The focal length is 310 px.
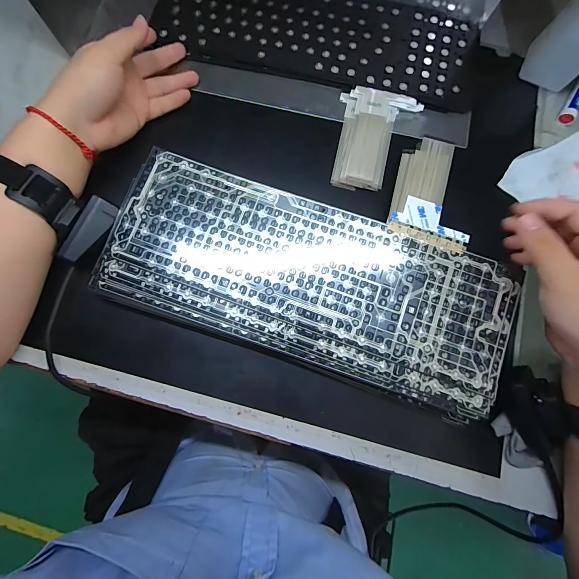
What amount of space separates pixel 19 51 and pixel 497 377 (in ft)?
2.082

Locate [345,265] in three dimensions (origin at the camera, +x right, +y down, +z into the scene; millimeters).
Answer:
(52, -23, 298)

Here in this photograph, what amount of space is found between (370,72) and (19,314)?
0.443 m

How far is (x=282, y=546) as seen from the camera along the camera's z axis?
0.884 feet

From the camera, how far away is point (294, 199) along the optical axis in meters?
0.305

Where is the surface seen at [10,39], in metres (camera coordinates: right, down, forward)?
(-0.343, -0.308, 0.360)

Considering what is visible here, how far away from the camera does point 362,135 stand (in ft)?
1.131

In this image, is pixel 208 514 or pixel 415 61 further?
pixel 415 61

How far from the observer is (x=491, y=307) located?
29.5cm

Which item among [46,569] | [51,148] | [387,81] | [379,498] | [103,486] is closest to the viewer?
[46,569]

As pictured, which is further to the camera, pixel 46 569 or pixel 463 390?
pixel 463 390

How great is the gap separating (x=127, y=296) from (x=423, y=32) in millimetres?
454

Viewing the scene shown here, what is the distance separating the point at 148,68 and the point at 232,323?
29.7cm

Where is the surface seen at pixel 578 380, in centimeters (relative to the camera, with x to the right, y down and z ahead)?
(22.8, 7.1, 26.1)

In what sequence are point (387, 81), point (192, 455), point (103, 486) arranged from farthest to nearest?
point (103, 486)
point (192, 455)
point (387, 81)

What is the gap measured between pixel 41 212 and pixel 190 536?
301 mm

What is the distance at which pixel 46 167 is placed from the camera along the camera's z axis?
26.3 centimetres

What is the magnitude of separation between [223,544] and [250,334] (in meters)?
0.170

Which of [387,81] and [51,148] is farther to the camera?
[387,81]

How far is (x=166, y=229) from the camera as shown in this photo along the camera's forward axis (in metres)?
0.299

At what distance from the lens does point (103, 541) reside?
22.4 cm

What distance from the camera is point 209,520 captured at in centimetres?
29.3

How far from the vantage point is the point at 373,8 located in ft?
1.245
